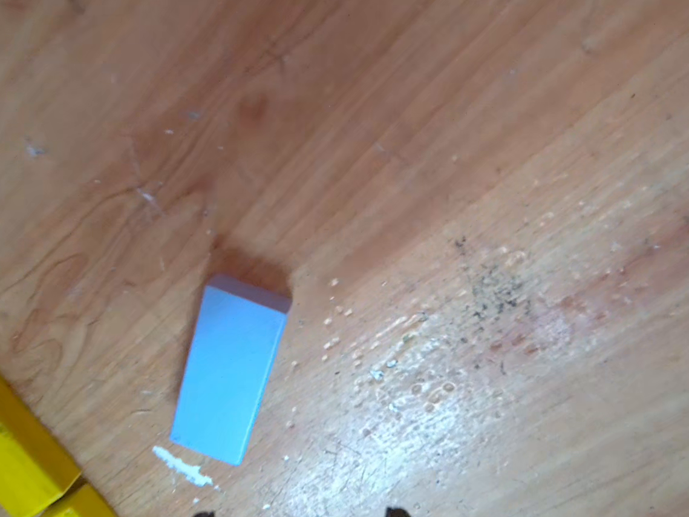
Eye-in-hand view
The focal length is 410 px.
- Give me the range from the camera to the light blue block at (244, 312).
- around 0.136 meters
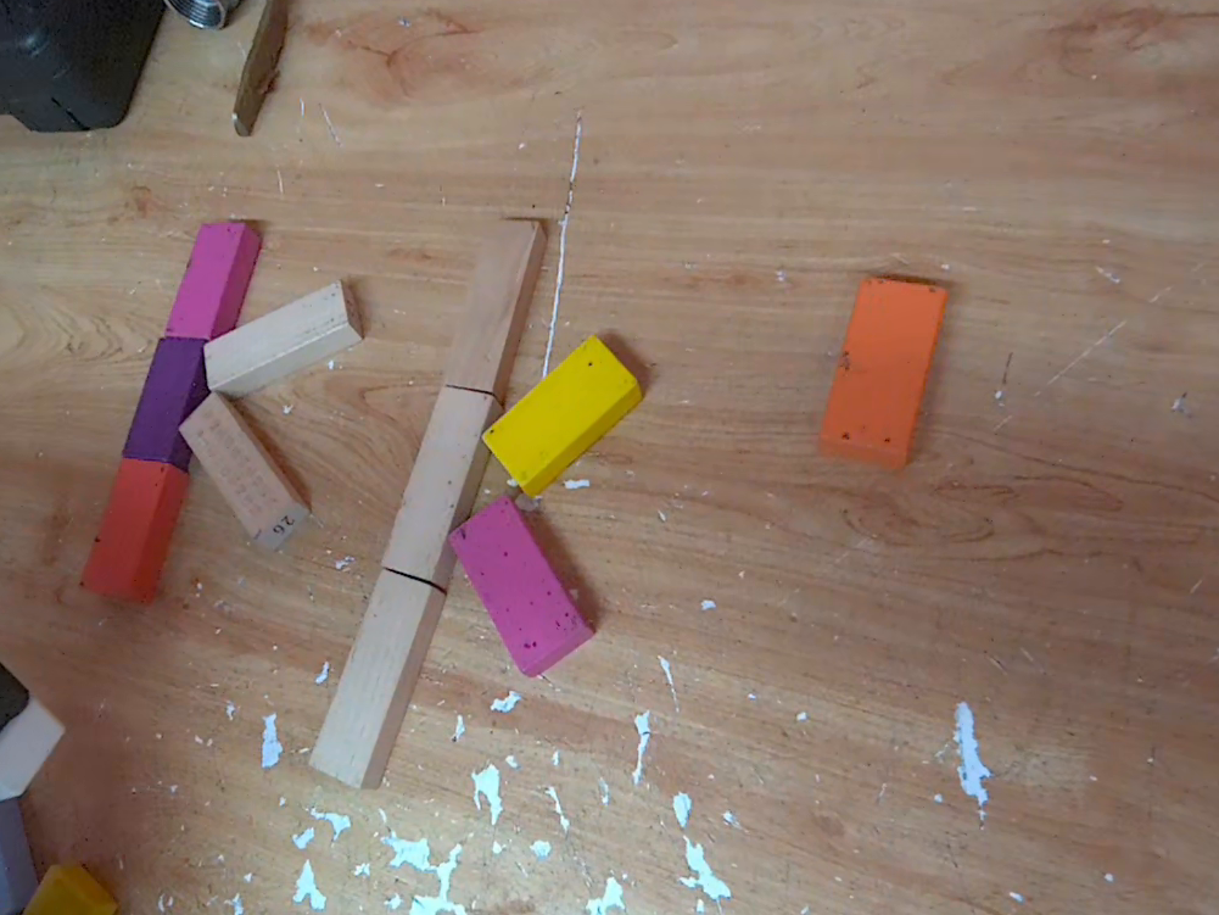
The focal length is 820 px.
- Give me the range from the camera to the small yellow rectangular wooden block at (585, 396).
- around 0.322 meters
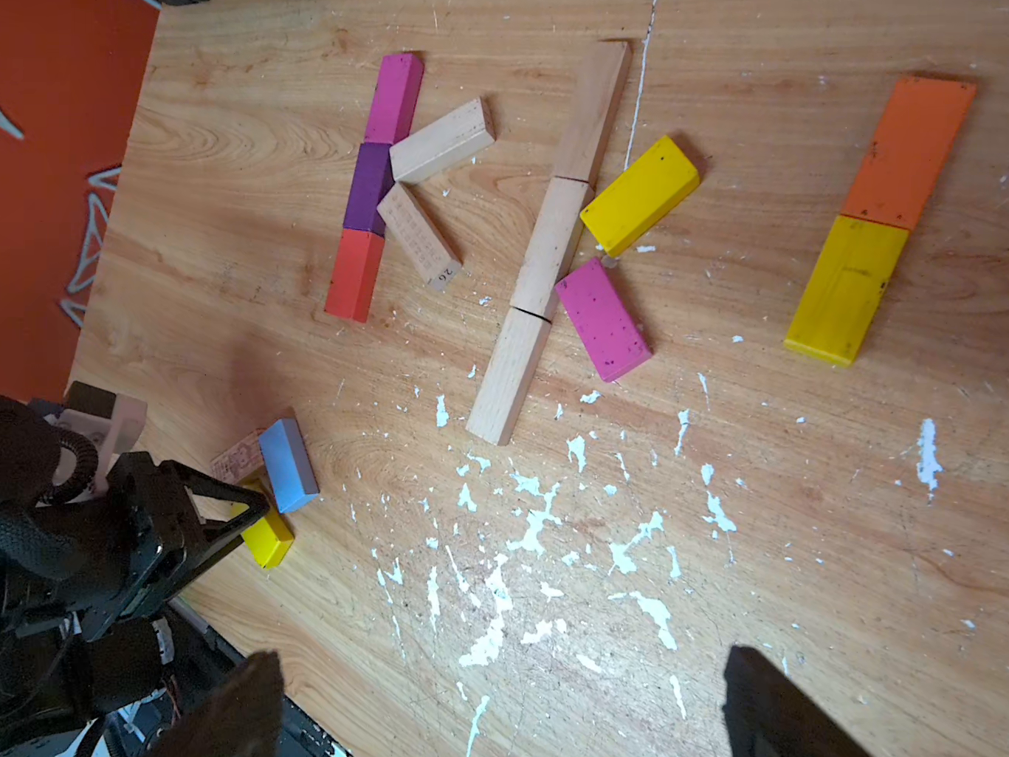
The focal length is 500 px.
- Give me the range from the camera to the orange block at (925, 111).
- around 0.217 meters
